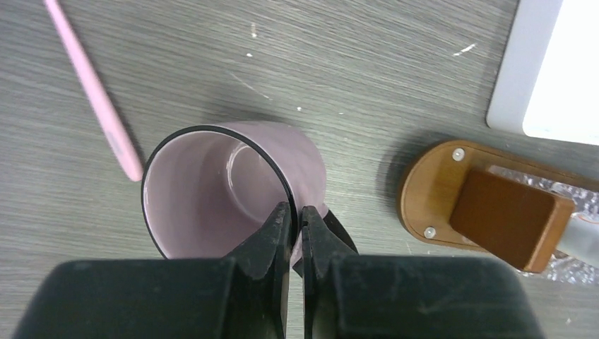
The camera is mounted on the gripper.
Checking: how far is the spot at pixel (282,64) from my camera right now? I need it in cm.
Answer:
About 23.5 cm
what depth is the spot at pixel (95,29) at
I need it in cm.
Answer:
About 20.0 cm
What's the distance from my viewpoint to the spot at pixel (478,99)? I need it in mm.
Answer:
About 287 mm
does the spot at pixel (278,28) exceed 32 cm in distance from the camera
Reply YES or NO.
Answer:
NO
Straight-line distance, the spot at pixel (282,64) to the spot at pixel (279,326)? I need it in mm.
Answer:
About 198 mm
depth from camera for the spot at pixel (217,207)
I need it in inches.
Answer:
About 8.1 in
